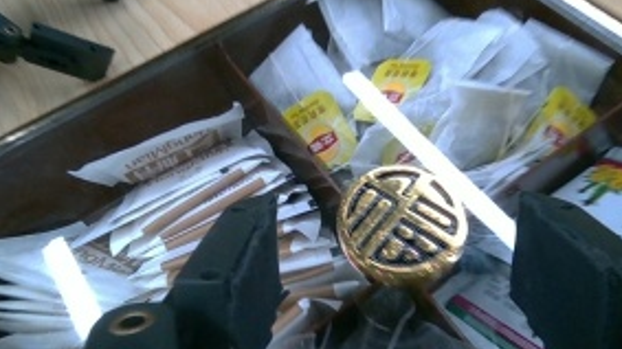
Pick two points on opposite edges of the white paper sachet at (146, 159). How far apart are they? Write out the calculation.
Real size ≈ 6.6 cm
Edge pixels: (94, 181), (240, 121)
Size in pixels = √((240 - 94)² + (181 - 121)²) = 158 px
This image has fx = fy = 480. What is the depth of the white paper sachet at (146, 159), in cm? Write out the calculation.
Depth = focal length × real size / size in pixels = 480 × 6.6 / 158 = 20.1 cm
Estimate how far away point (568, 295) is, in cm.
8.0
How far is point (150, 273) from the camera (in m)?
0.163
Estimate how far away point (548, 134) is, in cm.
17.0
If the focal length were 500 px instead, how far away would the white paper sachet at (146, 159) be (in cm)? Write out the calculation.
Depth = focal length × real size / size in pixels = 500 × 6.6 / 158 = 20.9 cm
